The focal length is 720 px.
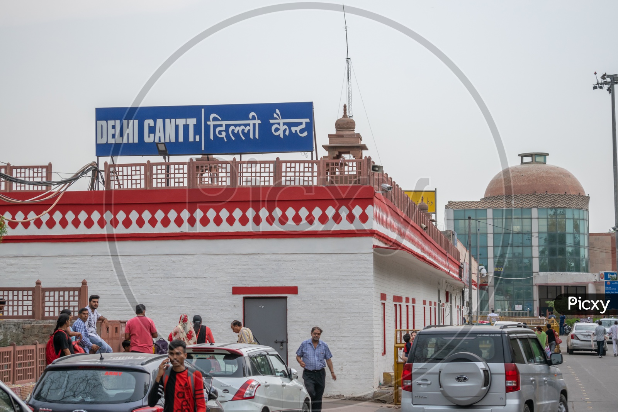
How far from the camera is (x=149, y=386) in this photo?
8102 millimetres

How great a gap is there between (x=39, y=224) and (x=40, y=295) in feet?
7.90

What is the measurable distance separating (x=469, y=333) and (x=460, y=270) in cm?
3790

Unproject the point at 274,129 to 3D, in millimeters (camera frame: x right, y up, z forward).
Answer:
(-941, 2105, 19766)

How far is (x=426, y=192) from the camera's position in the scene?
53688 millimetres

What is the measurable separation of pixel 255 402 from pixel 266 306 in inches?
305

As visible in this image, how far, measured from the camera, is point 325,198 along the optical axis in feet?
58.7

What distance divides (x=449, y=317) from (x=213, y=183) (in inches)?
1209

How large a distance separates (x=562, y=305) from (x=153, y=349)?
56.2 metres

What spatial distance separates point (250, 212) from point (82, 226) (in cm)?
438

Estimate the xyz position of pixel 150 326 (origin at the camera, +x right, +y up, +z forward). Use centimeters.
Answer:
(-307, -234, 1392)

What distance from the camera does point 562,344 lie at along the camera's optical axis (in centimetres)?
5147

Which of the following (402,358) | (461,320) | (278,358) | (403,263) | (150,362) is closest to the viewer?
(150,362)

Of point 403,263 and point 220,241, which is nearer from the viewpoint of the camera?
point 220,241

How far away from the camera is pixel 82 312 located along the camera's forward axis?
1248 centimetres

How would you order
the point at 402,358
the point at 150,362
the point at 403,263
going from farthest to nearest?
the point at 403,263, the point at 402,358, the point at 150,362

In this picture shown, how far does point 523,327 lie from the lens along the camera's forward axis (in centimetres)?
1209

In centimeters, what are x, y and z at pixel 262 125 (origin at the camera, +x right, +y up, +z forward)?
(-130, 222, 1986)

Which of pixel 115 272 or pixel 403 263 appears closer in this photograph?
pixel 115 272

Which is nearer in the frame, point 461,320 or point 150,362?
point 150,362

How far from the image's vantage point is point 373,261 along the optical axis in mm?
17781

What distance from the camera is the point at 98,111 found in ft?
68.0

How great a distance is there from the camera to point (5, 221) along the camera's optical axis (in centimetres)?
1797
